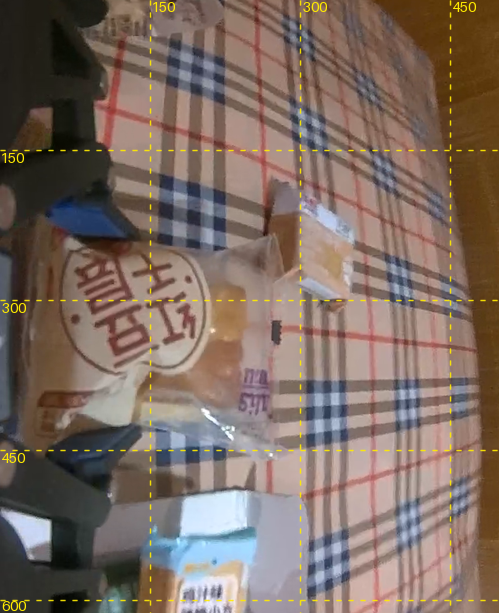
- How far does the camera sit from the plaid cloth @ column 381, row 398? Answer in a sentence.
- The range from the camera to the plaid cloth @ column 381, row 398 is 0.298 m.
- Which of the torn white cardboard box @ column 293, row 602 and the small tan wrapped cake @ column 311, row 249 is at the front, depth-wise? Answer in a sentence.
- Of the torn white cardboard box @ column 293, row 602 and the small tan wrapped cake @ column 311, row 249, nearest the camera position is the torn white cardboard box.
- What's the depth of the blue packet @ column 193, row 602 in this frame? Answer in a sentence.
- The distance between the lens and the blue packet @ column 193, row 602 is 0.131 m.
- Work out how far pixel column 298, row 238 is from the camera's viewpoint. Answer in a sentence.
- The camera sees pixel column 298, row 238 at a depth of 0.233 m.
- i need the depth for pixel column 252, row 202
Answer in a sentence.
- Seen from the camera, pixel column 252, row 202 lies at a depth of 0.243 m.
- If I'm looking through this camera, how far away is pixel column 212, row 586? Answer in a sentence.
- Pixel column 212, row 586 appears at a camera distance of 0.138 m.
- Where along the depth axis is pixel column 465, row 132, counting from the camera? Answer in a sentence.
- The estimated depth of pixel column 465, row 132 from the camera is 0.612 m.
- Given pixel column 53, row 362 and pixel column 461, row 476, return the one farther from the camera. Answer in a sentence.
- From the camera's viewpoint, the farther of pixel column 53, row 362 and pixel column 461, row 476 is pixel column 461, row 476.
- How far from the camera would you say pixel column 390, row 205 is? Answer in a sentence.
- The photo places pixel column 390, row 205 at a depth of 0.354 m.
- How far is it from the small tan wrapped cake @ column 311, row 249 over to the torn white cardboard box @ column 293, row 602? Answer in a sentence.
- The torn white cardboard box @ column 293, row 602 lies at a distance from the small tan wrapped cake @ column 311, row 249 of about 0.185 m.
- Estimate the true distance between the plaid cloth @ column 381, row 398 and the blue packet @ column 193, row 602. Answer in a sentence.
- The estimated distance from the blue packet @ column 193, row 602 to the plaid cloth @ column 381, row 398 is 0.207 m.
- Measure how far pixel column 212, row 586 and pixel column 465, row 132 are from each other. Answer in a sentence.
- Pixel column 212, row 586 and pixel column 465, row 132 sit about 0.715 m from each other.
